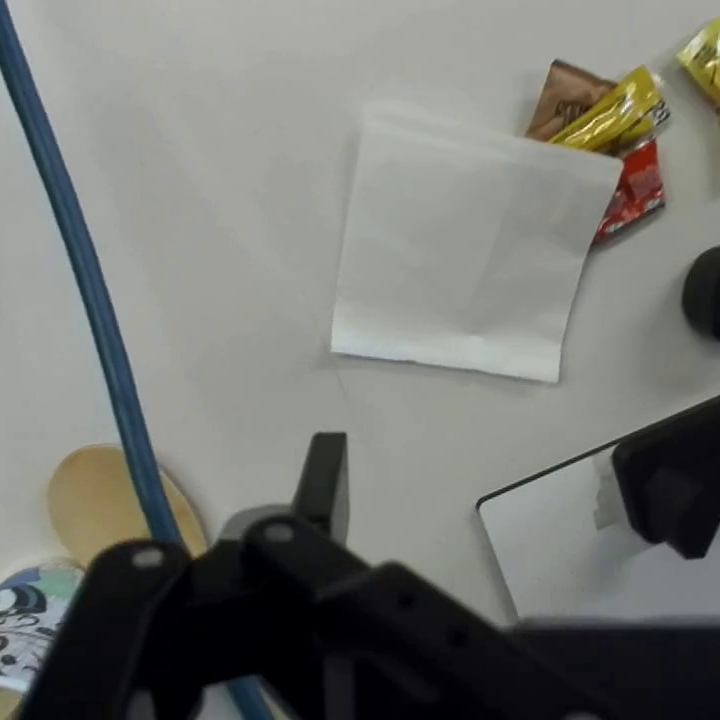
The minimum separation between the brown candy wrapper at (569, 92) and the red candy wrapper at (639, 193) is 1.2 inches.
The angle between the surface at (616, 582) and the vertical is 88°.
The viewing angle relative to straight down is 15°.
